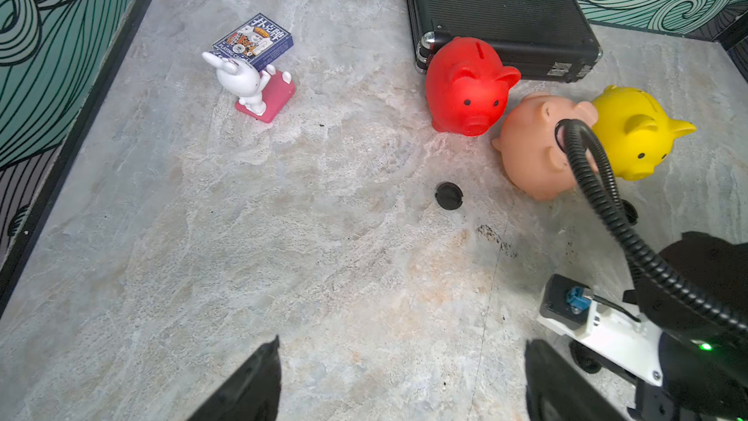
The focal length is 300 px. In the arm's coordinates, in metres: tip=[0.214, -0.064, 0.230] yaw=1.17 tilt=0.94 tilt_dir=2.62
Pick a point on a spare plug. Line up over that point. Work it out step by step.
Spare plug: at (449, 196)
Where the gripper would land: (363, 344)
Gap right in the picture ≈ 0.099 m
Gap up in the picture ≈ 0.156 m
Picture right, in the arm's axes = (cos(yaw), sin(yaw)) = (cos(1.17), sin(1.17)) = (0.390, 0.921)
Picture up, in the arm's axes = (-sin(yaw), cos(yaw)) = (-0.921, 0.390)
Move = gap right * picture right + gap up * picture up = 0.099 * (0.390, 0.921) + 0.156 * (-0.921, 0.390) = (-0.105, 0.152) m
New position = tip + move = (0.214, -0.064) + (-0.105, 0.152) = (0.109, 0.088) m
Distance to move = sqrt((-0.105)^2 + 0.152^2) = 0.185 m
Already lined up (within 0.02 m)? 0.185 >= 0.02, so no
